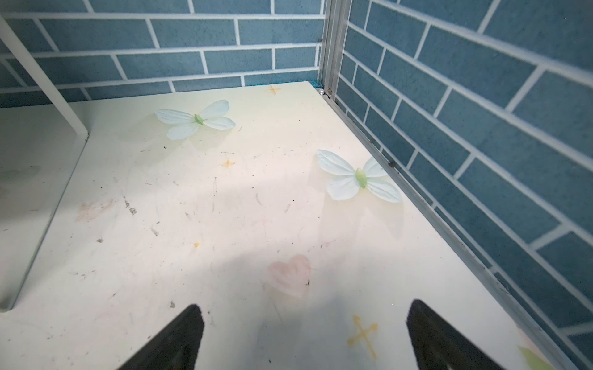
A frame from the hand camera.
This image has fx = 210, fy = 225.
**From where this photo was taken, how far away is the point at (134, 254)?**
175 mm

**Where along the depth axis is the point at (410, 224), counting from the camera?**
219 mm

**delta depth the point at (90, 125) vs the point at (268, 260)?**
95 mm

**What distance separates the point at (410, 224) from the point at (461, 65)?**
168 mm

